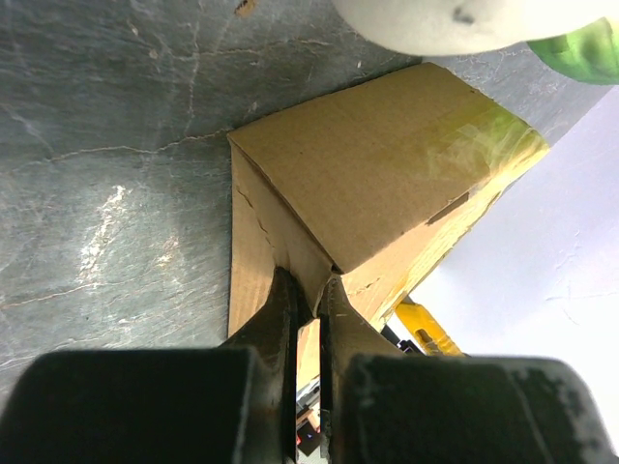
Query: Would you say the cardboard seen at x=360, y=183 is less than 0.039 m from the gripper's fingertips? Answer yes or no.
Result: No
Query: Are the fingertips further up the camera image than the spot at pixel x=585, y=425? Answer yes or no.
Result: Yes
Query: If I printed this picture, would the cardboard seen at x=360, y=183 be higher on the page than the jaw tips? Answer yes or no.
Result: Yes
